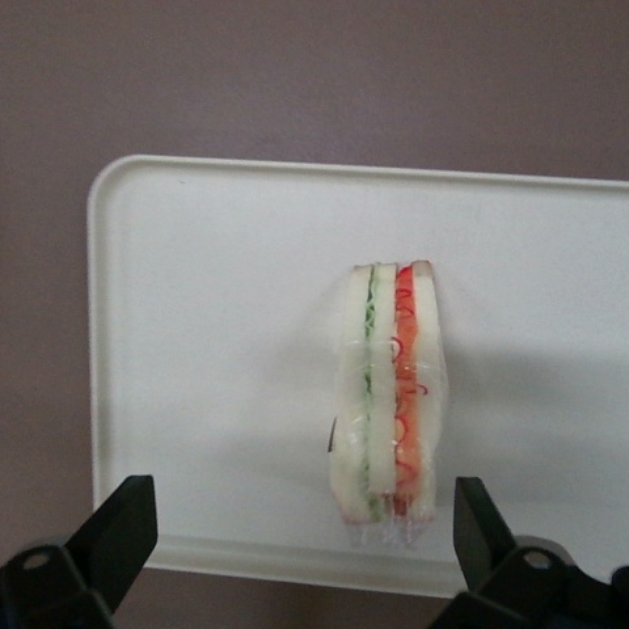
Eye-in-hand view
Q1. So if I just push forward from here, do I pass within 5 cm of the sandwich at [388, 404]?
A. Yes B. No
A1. A.

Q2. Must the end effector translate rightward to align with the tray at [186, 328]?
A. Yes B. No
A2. B.

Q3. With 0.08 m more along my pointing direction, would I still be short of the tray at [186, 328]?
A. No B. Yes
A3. B.

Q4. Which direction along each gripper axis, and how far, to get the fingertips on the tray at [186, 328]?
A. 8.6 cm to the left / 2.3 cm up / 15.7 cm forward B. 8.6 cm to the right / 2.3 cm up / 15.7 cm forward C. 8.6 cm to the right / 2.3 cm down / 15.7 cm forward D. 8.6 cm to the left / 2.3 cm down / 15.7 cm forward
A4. A.

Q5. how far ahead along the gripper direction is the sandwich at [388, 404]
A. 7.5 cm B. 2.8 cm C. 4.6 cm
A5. A.

